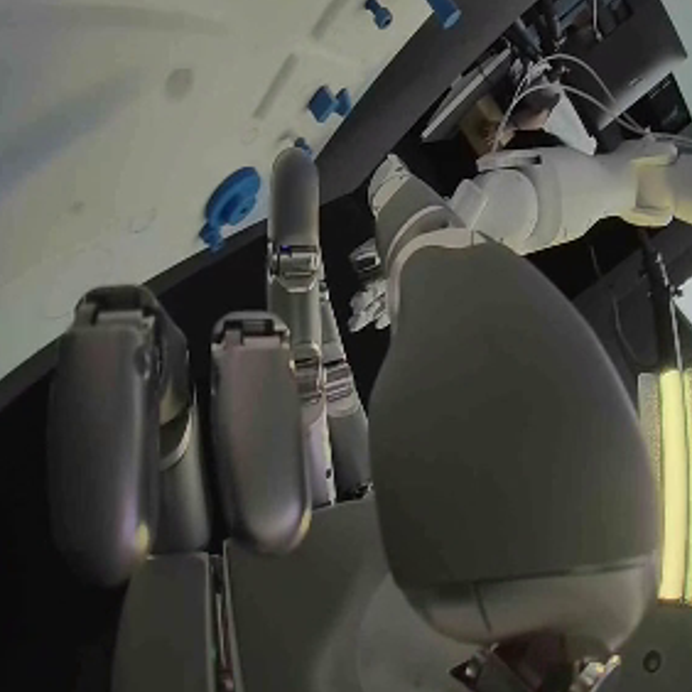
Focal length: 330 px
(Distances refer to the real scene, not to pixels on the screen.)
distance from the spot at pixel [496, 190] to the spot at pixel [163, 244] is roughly 0.347 m
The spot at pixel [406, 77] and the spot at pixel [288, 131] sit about 0.225 m from each other.
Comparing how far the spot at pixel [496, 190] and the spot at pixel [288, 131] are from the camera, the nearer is the spot at pixel [288, 131].
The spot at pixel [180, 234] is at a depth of 0.277 m.
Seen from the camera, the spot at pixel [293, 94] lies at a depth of 0.234 m.
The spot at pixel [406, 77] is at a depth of 0.394 m.
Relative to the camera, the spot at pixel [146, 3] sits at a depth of 0.091 m.
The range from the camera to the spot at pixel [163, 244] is 0.265 m.
